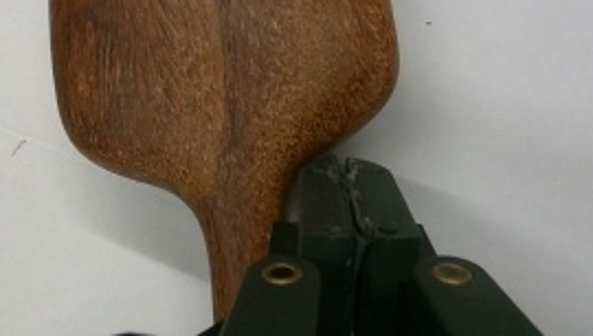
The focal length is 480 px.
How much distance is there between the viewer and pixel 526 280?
11.6cm

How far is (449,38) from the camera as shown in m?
0.143

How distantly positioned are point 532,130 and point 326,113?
6.5 cm

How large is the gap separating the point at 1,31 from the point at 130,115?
9.9cm

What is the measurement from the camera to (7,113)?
0.496 feet

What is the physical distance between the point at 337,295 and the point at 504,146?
0.261 feet

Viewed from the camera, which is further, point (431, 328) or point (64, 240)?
point (64, 240)

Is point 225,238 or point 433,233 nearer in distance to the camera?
point 225,238

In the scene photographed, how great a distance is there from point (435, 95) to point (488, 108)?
0.015 m

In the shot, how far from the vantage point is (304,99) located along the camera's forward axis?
10.0cm

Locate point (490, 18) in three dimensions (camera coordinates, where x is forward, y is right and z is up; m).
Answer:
(0.144, 0.059, 0.045)

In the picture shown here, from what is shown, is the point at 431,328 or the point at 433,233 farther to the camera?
the point at 433,233

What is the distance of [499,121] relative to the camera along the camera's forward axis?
0.131 m

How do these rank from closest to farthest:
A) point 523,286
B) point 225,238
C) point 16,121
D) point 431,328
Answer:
point 431,328 → point 225,238 → point 523,286 → point 16,121

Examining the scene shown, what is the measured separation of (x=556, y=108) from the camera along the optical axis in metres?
0.131

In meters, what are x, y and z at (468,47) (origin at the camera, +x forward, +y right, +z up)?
(0.141, 0.051, 0.036)

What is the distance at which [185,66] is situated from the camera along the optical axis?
0.331 ft

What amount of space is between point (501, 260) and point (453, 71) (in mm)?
56

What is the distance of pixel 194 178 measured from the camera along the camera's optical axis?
9.8 centimetres

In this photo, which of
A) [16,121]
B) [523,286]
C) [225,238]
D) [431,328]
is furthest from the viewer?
[16,121]

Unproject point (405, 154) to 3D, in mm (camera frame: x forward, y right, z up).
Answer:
(131, 30, 4)

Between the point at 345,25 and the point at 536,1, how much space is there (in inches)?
3.02

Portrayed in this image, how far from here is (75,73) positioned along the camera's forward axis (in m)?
0.106
